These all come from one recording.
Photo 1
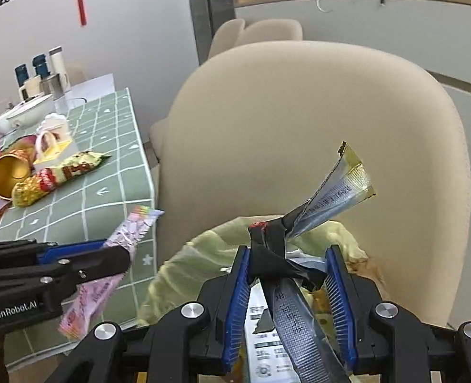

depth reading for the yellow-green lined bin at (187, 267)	29.2 centimetres
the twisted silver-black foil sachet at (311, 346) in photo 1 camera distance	9.3 centimetres
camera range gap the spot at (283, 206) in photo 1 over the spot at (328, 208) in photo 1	18.5 centimetres
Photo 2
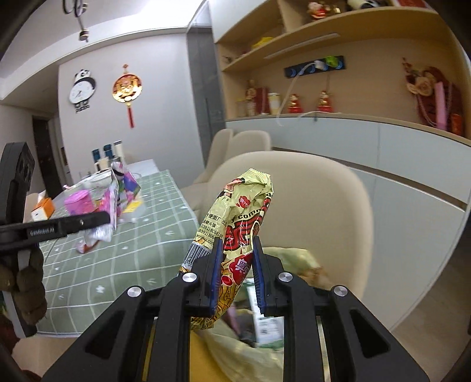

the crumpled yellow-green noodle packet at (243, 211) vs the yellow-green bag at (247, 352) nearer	The crumpled yellow-green noodle packet
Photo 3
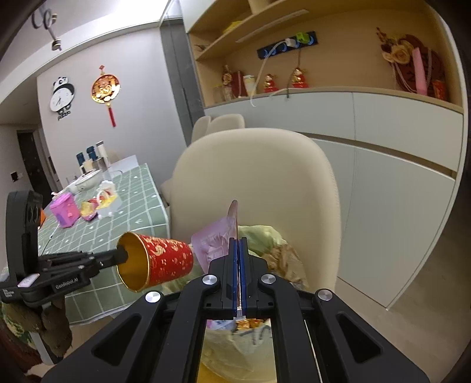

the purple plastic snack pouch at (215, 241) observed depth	15.3 centimetres
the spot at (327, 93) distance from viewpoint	52.9 centimetres
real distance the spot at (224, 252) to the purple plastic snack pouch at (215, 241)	1.4 centimetres
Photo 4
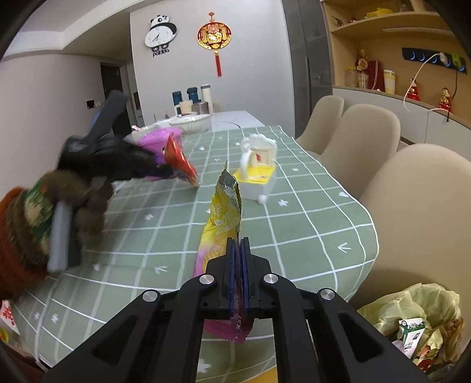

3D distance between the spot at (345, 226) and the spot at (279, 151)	26.4 centimetres
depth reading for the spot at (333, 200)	23.7 centimetres
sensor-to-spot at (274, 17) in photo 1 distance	101.9 centimetres
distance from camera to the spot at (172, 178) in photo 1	38.5 centimetres
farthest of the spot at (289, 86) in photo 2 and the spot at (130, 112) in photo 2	The spot at (130, 112) in photo 2
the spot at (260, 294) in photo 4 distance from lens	7.3 centimetres
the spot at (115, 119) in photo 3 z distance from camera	167.7 centimetres
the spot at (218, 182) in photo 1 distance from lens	35.0 centimetres
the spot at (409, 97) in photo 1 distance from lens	20.0 centimetres
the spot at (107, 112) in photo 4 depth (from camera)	15.3 centimetres
